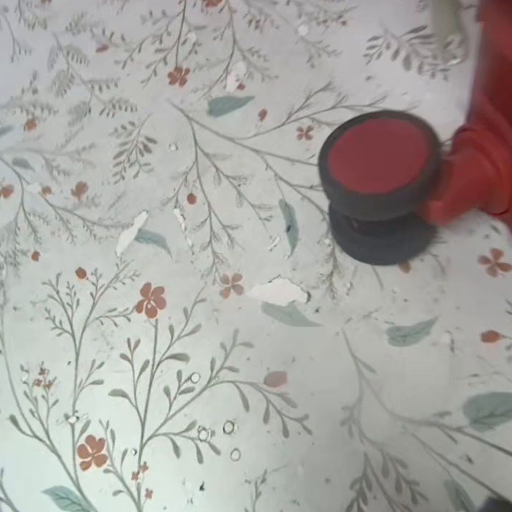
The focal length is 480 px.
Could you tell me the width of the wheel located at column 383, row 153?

That'd be about 2.2 inches.

